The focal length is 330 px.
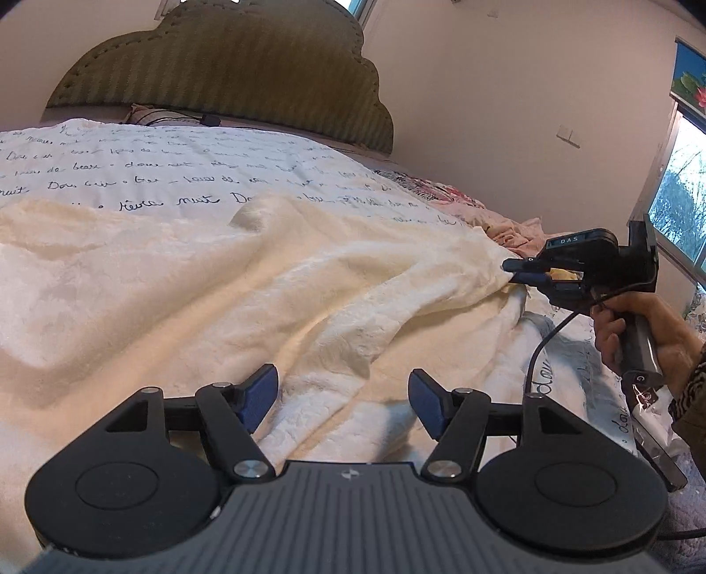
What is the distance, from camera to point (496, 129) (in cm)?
171.2

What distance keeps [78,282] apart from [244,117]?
4.961 ft

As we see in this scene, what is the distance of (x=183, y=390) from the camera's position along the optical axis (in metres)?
0.12

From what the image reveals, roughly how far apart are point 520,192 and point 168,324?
203.7cm

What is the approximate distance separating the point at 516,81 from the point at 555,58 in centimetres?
33.3

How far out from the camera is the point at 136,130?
18.32 inches

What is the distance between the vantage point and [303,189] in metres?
0.42

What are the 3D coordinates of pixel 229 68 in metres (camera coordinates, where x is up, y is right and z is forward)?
(0.993, -0.523, 1.115)

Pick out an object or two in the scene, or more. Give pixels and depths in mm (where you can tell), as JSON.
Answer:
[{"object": "black cable", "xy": [535, 353]}, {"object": "window", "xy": [680, 207]}, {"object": "cream pants", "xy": [220, 287], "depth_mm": 168}, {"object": "white bedspread", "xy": [176, 168], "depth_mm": 341}, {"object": "green padded headboard", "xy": [220, 74], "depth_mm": 1108}]

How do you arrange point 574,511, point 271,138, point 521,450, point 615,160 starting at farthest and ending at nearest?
point 615,160 > point 271,138 > point 521,450 > point 574,511

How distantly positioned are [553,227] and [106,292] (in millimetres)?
2040

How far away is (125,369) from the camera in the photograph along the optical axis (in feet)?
0.38

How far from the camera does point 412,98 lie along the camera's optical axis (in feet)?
6.59

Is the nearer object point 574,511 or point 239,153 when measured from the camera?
point 574,511

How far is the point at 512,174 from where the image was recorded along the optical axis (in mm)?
1726

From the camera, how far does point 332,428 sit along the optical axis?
0.13 metres

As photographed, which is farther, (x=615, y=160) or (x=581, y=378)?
(x=615, y=160)

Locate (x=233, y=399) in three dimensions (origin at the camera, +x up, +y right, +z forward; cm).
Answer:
(-3.5, -3.9, 10.3)
